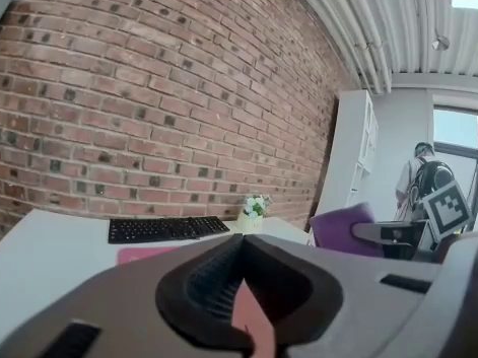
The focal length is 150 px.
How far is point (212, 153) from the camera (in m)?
0.663
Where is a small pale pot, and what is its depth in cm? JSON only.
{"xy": [248, 226], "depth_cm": 67.0}
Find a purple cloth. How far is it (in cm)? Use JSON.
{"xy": [331, 228], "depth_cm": 25.0}
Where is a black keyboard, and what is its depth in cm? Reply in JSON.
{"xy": [124, 229], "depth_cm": 39.4}
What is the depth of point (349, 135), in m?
1.175
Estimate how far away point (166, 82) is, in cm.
49.3
